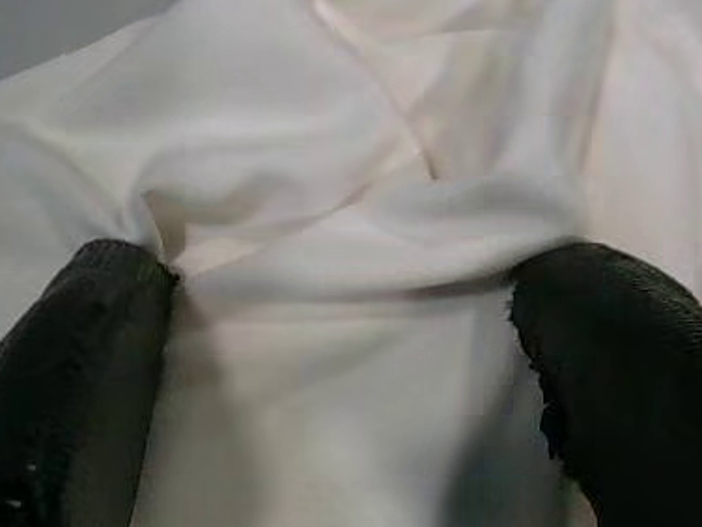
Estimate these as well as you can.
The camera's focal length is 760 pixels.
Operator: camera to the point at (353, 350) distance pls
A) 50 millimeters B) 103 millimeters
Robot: B
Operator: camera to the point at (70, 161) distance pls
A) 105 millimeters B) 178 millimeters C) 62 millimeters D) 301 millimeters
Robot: A
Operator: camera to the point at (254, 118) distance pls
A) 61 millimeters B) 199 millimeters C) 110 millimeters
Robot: C
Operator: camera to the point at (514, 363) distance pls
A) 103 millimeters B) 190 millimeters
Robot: A
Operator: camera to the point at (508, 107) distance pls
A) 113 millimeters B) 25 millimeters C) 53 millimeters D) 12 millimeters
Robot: A
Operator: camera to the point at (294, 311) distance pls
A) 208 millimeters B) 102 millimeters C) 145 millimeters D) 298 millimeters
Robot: B
